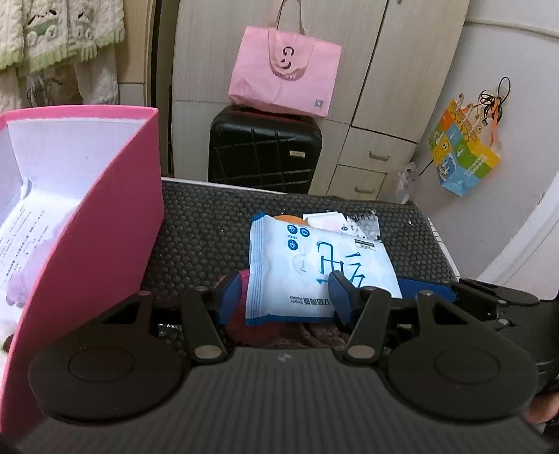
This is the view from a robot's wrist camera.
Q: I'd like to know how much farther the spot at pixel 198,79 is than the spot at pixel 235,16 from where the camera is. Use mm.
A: 145
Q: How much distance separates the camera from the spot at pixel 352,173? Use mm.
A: 1121
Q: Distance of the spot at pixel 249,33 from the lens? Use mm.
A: 668
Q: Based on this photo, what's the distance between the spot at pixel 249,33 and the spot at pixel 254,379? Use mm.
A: 871
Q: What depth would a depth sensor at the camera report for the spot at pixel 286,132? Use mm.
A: 757
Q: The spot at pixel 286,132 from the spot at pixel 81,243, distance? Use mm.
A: 724
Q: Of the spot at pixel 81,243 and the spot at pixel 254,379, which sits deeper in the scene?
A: spot at pixel 81,243
